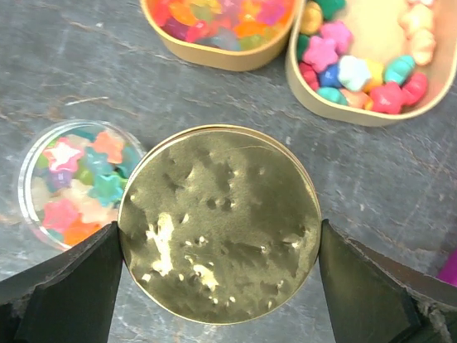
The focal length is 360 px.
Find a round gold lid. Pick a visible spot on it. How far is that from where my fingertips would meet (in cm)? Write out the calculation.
Where the fingertips would meet: pixel (222, 231), depth ≈ 15.0 cm
Round gold lid: pixel (220, 225), depth ≈ 14.3 cm
Forward = object depth − fingertip depth = 14.3 − 15.0 = -0.7 cm
Right of the fingertips ≈ -0.1 cm
Down from the fingertips ≈ -0.3 cm
Total distance = √(forward² + right² + down²) = √((-0.7)² + (-0.1)² + (-0.3)²) = 0.8 cm
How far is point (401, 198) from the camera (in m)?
0.260
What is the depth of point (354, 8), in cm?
25.6
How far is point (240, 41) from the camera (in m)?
0.238
